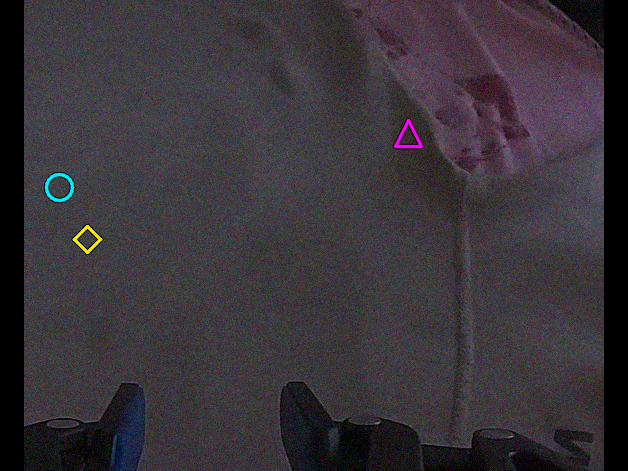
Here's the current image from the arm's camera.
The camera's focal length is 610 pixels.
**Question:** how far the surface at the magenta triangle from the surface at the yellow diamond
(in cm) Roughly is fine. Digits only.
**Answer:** 16

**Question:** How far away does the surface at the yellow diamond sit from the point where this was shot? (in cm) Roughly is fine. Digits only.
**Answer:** 23

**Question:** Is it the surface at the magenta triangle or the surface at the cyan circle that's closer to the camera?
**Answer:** surface at the cyan circle

